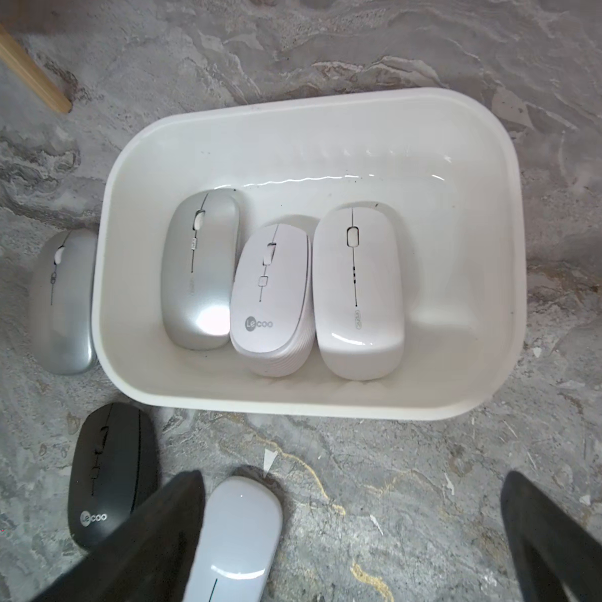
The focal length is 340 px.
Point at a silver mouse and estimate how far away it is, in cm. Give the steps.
Pixel: (199, 269)
Edges: (161, 265), (234, 271)
Size in the image = √((234 - 161)² + (271 - 265)²) = 73 px
Physical size ≈ 5.6 cm
Depth = focal length · physical size / size in the image = 340 · 5.6 / 73 = 26.1 cm
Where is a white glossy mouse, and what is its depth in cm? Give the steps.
Pixel: (358, 292)
Edges: (313, 297), (402, 290)
Size in the image = √((402 - 313)² + (297 - 290)²) = 89 px
Physical size ≈ 5.7 cm
Depth = focal length · physical size / size in the image = 340 · 5.7 / 89 = 21.8 cm
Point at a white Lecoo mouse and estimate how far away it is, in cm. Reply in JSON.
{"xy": [271, 299], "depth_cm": 22.1}
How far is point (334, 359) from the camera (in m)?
0.22
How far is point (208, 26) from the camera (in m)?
0.30
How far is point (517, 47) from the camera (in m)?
0.25
